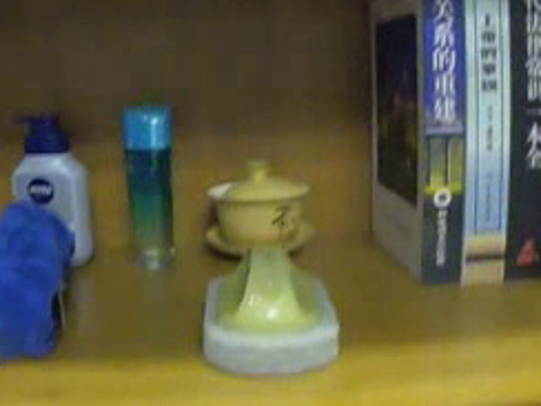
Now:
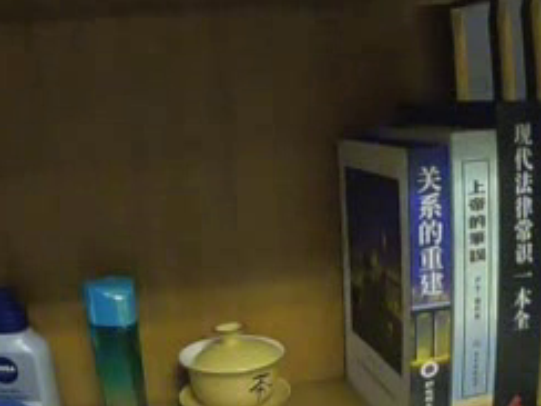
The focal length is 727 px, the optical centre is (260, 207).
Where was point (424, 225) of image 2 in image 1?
[438, 52]
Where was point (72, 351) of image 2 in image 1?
[109, 190]
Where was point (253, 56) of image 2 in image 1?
out of view
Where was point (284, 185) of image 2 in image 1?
[320, 45]
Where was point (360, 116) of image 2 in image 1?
out of view
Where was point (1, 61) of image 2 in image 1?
out of view
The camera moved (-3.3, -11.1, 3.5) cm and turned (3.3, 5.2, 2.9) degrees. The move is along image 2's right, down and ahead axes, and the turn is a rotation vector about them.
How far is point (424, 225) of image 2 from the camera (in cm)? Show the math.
Same point in image 1: (438, 52)
Lens distortion: too large to triangulate
Depth ≈ 46.9 cm
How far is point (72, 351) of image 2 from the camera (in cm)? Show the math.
Same point in image 1: (109, 190)
Lens distortion: too large to triangulate
Depth ≈ 60.4 cm
